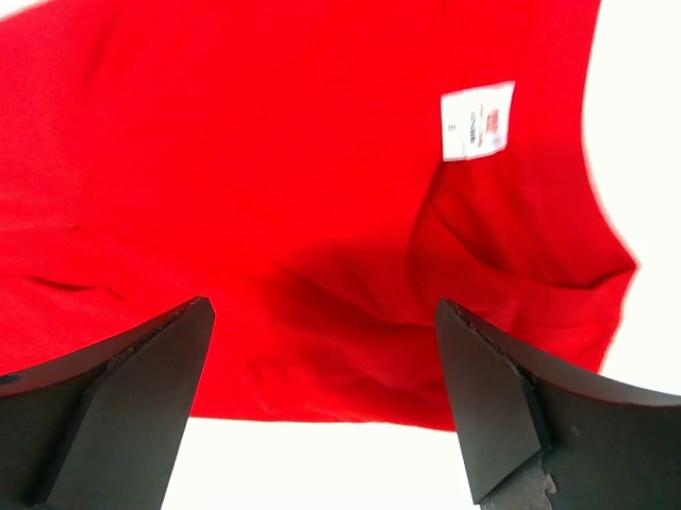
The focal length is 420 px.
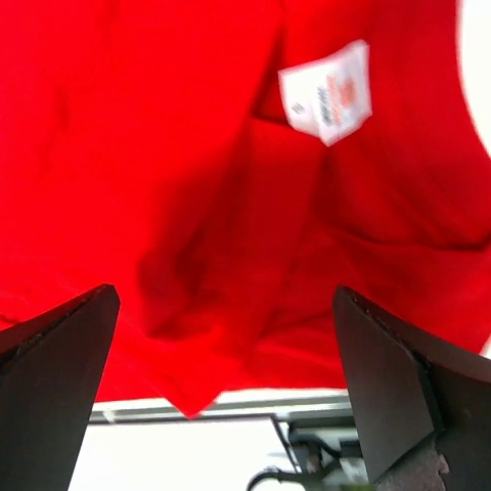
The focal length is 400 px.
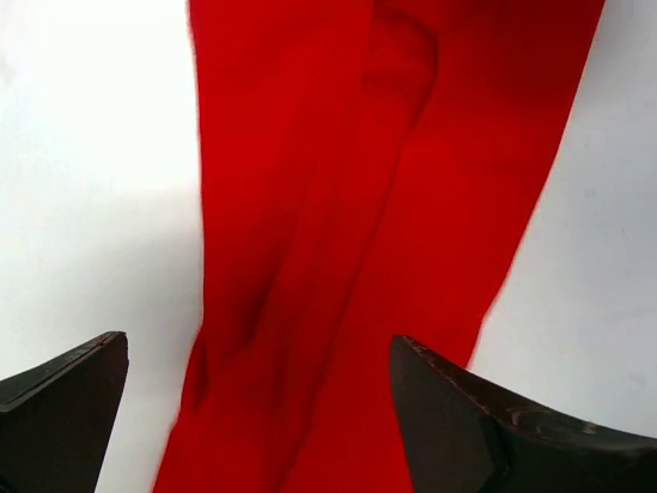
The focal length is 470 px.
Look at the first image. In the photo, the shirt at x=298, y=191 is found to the left of the gripper.
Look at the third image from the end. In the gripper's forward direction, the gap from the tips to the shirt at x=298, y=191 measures 6.9 cm.
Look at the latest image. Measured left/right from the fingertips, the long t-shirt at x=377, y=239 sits 7.0 cm right.
